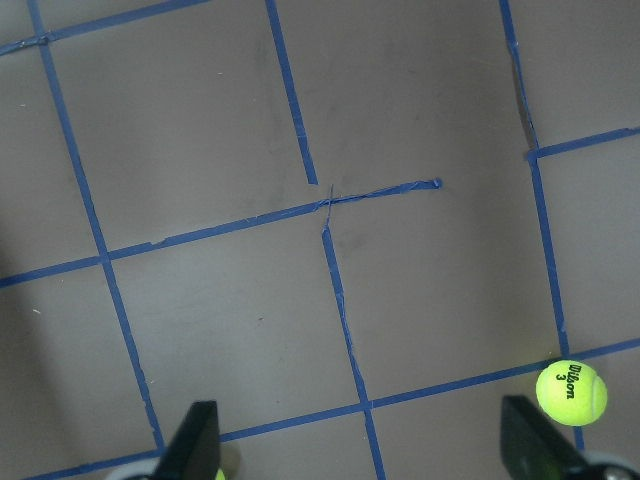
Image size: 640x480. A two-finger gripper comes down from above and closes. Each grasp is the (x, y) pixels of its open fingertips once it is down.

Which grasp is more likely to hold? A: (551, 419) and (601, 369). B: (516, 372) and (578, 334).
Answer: A

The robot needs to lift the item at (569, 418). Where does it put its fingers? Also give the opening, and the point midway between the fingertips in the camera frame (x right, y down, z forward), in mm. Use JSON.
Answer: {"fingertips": [[541, 417], [597, 359]], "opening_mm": 86, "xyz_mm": [269, 160, 502]}

